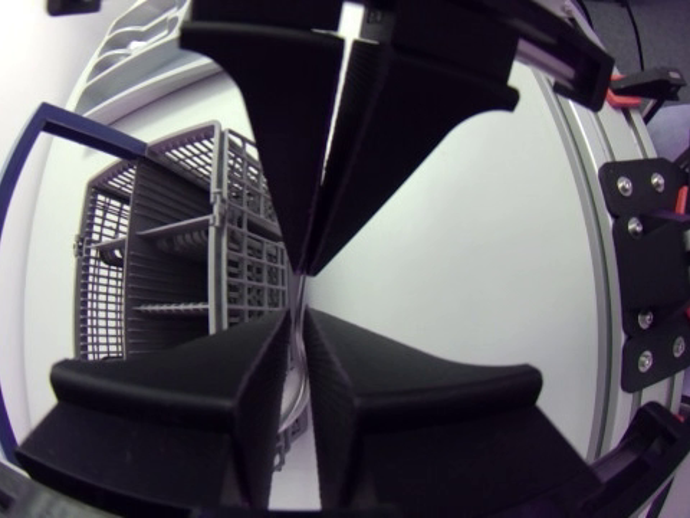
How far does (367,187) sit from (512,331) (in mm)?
199

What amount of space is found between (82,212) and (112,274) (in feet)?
0.20

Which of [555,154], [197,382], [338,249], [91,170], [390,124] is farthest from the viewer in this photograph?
[91,170]

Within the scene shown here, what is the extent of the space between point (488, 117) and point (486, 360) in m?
0.20

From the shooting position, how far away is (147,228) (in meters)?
0.19

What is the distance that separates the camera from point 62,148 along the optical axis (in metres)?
0.45

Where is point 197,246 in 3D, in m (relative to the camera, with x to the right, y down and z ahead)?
(-0.095, -0.007, 0.196)

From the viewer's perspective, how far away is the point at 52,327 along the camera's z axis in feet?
1.21

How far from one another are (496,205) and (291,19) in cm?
22.7

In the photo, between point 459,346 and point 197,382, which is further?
point 459,346

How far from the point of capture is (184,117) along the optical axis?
0.34m

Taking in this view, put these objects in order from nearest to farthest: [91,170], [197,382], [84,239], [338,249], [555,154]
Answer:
[197,382] < [338,249] < [84,239] < [555,154] < [91,170]

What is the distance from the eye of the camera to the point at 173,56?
0.36 m

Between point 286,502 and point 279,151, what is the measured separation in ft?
0.99

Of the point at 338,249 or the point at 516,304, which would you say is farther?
the point at 516,304

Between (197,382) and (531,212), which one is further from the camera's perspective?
(531,212)

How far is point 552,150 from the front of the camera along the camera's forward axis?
0.738 ft

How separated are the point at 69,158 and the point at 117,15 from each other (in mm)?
670

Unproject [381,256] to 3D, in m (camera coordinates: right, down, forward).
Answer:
(0.029, -0.001, 0.252)

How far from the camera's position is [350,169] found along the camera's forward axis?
71 mm

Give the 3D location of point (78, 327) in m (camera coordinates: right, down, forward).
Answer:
(-0.200, 0.058, 0.184)

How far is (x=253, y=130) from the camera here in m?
0.06

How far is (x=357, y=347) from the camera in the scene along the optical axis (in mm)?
66
